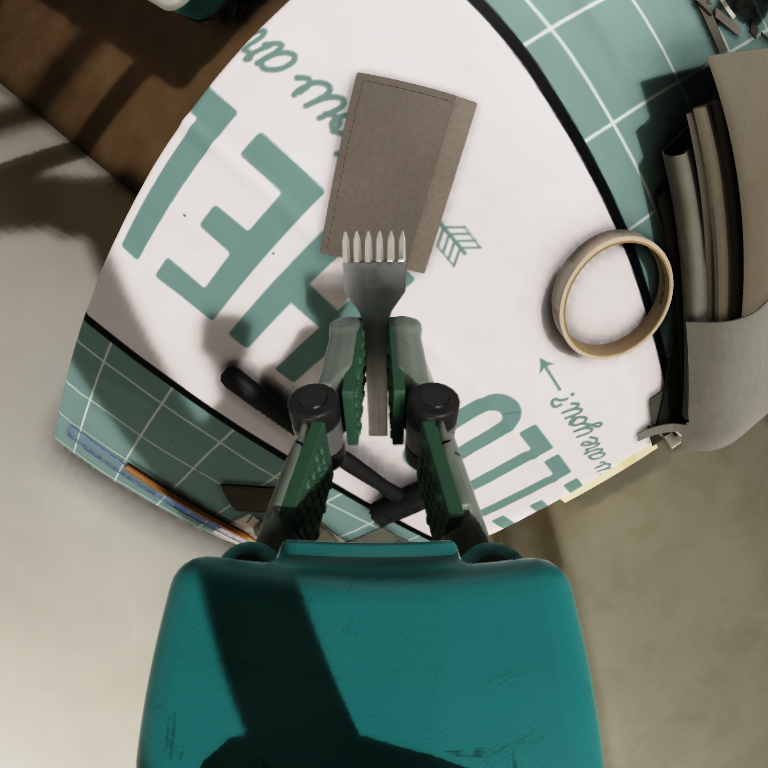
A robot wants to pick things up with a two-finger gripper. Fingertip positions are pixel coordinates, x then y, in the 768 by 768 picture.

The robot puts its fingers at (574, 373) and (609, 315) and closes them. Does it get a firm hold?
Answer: Yes

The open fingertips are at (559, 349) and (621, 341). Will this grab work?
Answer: No

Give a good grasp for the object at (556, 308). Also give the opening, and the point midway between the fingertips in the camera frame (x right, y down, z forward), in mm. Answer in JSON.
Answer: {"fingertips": [[562, 348], [621, 218]], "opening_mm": 90, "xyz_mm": [121, -56, 187]}

